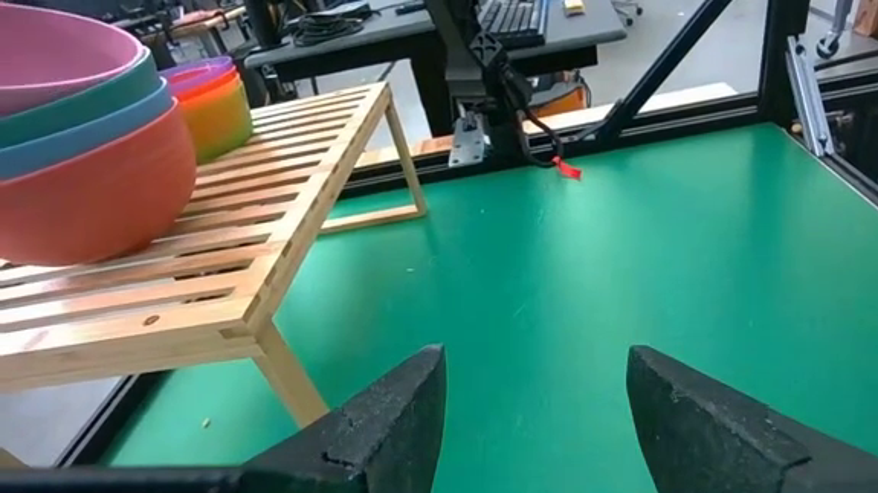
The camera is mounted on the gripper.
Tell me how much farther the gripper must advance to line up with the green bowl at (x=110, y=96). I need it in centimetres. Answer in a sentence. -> Moving straight along its axis, the tool tip reaches the level of the green bowl at (x=110, y=96) after 18.3 cm.
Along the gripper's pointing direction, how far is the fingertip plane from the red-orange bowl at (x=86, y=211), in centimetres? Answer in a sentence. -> Along the tool axis, the red-orange bowl at (x=86, y=211) sits beyond the tool tip by 16.9 cm.
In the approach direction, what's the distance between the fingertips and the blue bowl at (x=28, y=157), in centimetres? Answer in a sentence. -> In the gripper's forward direction, the gap from the tips to the blue bowl at (x=28, y=157) measures 15.0 cm.
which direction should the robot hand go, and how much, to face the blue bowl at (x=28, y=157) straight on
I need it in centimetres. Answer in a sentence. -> For the TCP to aim directly at the blue bowl at (x=28, y=157), the required in-plane correction is 24.0 cm left and 2.9 cm up.
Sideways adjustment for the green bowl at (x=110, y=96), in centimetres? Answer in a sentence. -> The left-right offset of the green bowl at (x=110, y=96) with respect to the end effector is 21.6 cm left.
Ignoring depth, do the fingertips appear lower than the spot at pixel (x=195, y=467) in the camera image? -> No.
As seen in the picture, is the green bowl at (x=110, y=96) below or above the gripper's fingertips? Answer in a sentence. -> In the picture, the green bowl at (x=110, y=96) is above the gripper's fingertips.
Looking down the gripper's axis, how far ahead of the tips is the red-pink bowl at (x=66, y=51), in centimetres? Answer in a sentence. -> The fingertips would come level with the red-pink bowl at (x=66, y=51) after a forward move of 25.1 cm.
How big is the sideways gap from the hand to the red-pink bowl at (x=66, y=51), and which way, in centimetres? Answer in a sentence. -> I need to move sideways to line up with the red-pink bowl at (x=66, y=51), and the move is 28.7 cm left.
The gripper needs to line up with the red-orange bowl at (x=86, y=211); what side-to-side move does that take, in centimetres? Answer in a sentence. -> Laterally, the red-orange bowl at (x=86, y=211) lies away from the gripper tips by 23.6 cm left.
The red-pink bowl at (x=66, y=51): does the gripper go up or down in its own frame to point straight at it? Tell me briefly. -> Move up.
